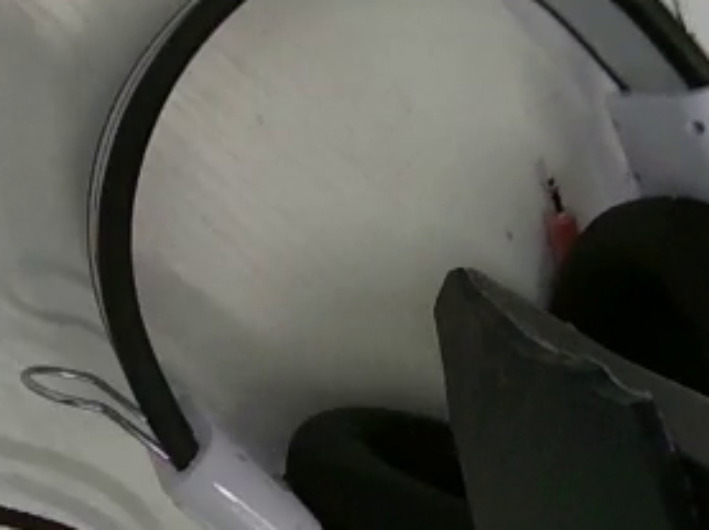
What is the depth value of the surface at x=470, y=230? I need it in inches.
Looks like 11.3 in.

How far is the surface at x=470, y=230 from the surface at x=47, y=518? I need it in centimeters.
It comes to 13.7 cm.

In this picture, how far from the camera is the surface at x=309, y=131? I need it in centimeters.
25.3 cm or so.

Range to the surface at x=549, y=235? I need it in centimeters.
It's about 29.9 cm away.

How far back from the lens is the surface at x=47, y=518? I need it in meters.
The depth is 0.252 m.

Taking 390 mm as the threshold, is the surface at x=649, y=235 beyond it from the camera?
No

